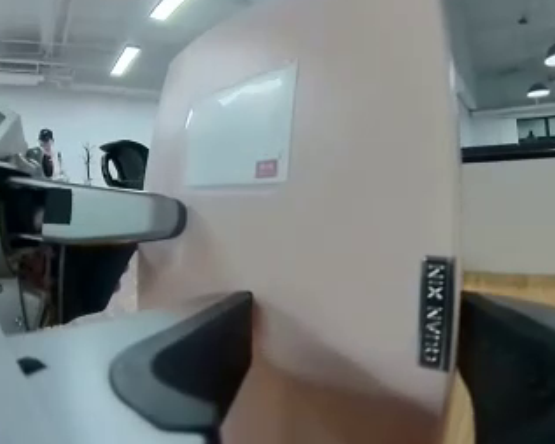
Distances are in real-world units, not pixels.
how far between pixel column 468, row 191 and pixel column 531, row 6
Use a full sentence.
Answer:
Between pixel column 468, row 191 and pixel column 531, row 6, the distance is 14.8 feet.
depth of pixel column 498, row 224
Use a full sentence.
Answer:
The estimated depth of pixel column 498, row 224 from the camera is 1.3 feet.
what is distance of pixel column 410, row 317 to the camera
Tell me briefly.
Answer:
The scene depth at pixel column 410, row 317 is 0.2 feet.
